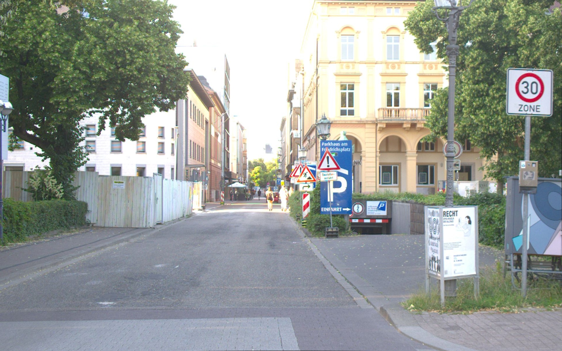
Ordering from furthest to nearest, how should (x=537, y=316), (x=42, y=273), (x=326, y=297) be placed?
(x=42, y=273), (x=326, y=297), (x=537, y=316)

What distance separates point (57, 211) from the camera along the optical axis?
3184cm

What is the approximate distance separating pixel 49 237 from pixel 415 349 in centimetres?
2168

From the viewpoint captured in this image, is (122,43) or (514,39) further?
(514,39)

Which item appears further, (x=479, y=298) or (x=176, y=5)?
(x=176, y=5)

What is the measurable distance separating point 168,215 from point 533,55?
1769cm

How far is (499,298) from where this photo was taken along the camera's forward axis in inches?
513

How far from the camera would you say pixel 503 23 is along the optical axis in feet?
148

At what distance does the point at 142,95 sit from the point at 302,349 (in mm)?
25099

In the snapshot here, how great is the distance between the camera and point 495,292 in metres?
13.1

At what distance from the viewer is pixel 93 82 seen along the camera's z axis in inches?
1304

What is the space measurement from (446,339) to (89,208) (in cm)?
2783

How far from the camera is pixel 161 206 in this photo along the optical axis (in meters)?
40.0

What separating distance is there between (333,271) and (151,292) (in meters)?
5.51

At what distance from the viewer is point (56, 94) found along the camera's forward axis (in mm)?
36476

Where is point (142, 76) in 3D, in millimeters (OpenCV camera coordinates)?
(-4588, -3196, 33779)

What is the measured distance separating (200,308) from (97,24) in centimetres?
2267

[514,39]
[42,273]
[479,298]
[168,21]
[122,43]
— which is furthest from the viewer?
[514,39]

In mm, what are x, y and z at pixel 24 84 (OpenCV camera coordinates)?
(-9851, -3363, 38790)

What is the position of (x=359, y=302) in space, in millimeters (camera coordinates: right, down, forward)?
(1199, 1920, 14899)

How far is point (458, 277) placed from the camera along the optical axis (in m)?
12.3

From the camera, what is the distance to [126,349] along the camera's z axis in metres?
10.0
